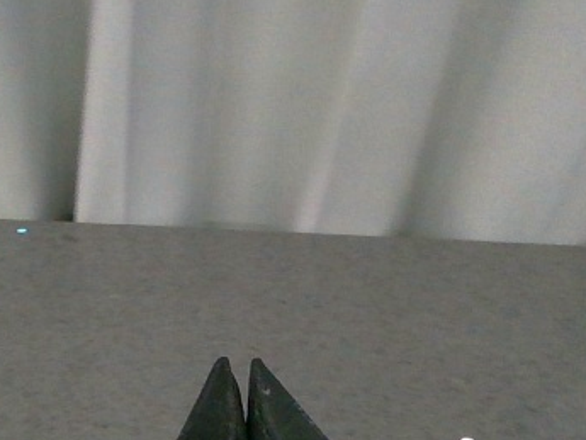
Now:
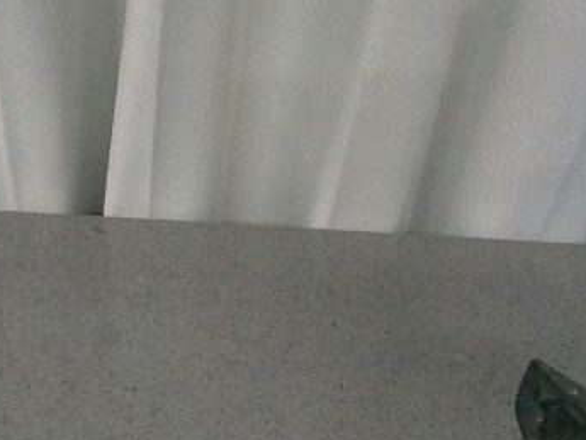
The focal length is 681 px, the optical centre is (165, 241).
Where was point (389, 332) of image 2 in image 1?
[381, 352]
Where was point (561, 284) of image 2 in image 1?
[562, 293]
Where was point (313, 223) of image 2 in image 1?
[300, 227]
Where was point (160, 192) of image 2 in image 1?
[136, 196]
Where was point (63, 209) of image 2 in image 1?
[32, 215]
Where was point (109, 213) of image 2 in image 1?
[81, 218]
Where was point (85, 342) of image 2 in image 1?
[52, 370]
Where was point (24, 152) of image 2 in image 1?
out of view
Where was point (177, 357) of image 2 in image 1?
[152, 386]
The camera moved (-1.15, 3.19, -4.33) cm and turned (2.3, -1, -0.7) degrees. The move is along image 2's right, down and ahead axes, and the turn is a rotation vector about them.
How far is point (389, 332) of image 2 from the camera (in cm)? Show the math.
Match in image 1: (381, 352)
Lens distortion: small
With the camera's turn undone = (381, 352) rotated by (-2.3, 1, 0.7) degrees = (394, 384)
Disparity in y = 384 - 332 = 52 px
Pixels from centre = 384 - 241 = 143 px
Depth = (focal length × move down - pixels from centre × move ahead) / disparity = (681 × 3.19 - 143 × (-4.33)) / 52 = (2172.39 - (-619.19)) / 52 = 2791.58 / 52 = 53.7 cm
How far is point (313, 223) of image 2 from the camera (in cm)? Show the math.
Match in image 1: (300, 227)
Lens distortion: small
With the camera's turn undone = (300, 227) rotated by (-2.3, 1, 0.7) degrees = (312, 256)
Disparity in y = 256 - 223 = 33 px
Pixels from centre = 256 - 241 = 15 px
Depth = (focal length × move down - pixels from centre × move ahead) / disparity = (681 × 3.19 - 15 × (-4.33)) / 33 = (2172.39 - (-64.95)) / 33 = 2237.34 / 33 = 67.8 cm
